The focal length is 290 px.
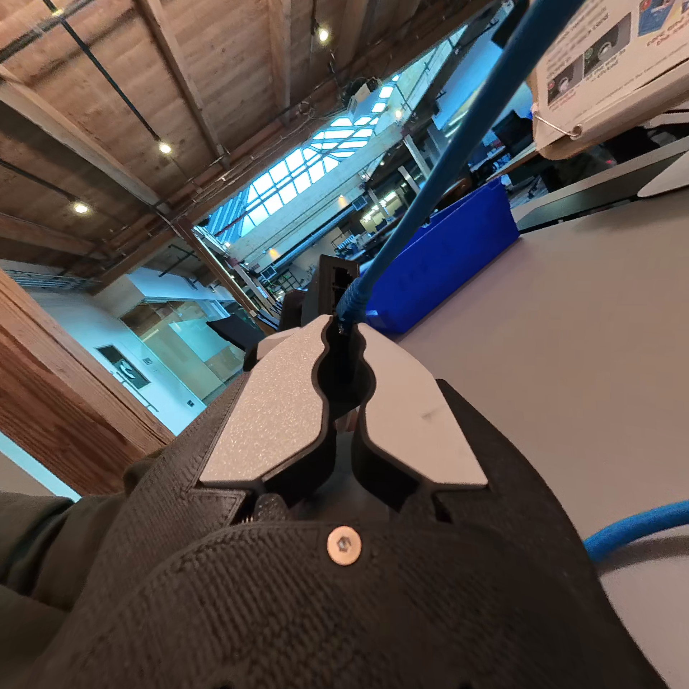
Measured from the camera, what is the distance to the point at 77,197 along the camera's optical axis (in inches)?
141.90

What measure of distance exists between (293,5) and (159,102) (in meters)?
1.889

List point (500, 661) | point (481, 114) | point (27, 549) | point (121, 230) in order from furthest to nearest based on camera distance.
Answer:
point (121, 230), point (27, 549), point (481, 114), point (500, 661)

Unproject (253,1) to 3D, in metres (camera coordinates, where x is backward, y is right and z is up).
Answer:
(-2.969, -0.934, 3.526)

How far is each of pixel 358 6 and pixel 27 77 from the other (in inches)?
146.76

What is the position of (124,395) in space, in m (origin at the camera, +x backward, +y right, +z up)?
(-0.814, -0.620, -0.143)

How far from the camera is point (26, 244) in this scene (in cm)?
358.2

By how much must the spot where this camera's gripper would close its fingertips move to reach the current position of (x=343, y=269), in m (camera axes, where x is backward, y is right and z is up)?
(-0.021, -0.001, 0.035)

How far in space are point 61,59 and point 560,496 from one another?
4.037 m

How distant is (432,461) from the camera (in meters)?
0.068

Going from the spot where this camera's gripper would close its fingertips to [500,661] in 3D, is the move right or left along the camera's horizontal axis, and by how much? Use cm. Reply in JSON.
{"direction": "right", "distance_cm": 2.1}

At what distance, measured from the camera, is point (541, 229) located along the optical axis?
0.448 meters

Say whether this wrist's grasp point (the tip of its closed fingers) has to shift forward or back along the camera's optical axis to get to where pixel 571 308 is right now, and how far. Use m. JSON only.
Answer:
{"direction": "forward", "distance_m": 0.100}

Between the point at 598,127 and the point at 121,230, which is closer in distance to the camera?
the point at 598,127

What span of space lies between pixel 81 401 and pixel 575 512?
0.912m

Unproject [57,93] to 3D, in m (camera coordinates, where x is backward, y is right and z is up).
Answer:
(-2.531, -2.509, 2.201)

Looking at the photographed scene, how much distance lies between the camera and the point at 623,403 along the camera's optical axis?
152mm

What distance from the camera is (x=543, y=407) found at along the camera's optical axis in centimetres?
18.0

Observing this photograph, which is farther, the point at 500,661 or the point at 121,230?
the point at 121,230

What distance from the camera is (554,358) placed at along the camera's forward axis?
0.209 metres

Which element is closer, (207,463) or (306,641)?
(306,641)

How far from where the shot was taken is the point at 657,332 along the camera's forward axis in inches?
6.83

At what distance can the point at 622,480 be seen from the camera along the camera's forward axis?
0.125 meters

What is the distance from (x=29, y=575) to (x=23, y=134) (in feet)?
13.576

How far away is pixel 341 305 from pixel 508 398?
0.147 metres

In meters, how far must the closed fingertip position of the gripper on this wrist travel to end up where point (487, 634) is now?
0.116

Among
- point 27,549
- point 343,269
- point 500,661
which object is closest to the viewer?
point 500,661
